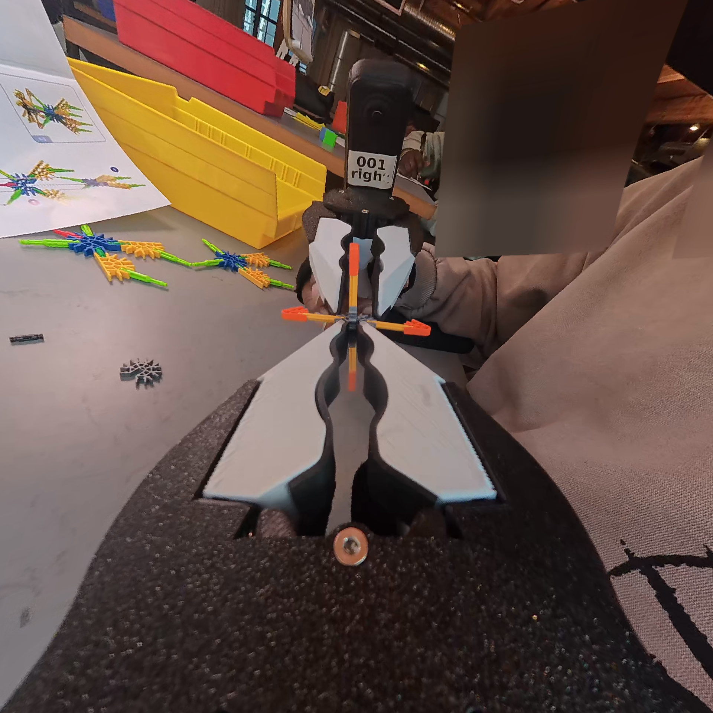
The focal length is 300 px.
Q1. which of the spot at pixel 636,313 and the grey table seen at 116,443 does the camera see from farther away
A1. spot at pixel 636,313

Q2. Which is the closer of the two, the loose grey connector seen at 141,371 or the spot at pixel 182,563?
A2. spot at pixel 182,563

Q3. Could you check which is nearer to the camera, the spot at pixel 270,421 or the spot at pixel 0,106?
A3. spot at pixel 270,421

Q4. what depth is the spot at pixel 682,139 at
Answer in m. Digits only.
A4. 4.362

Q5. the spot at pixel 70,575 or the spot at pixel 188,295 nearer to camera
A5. spot at pixel 70,575

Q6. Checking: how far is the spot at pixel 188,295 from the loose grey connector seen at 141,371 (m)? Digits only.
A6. 0.105

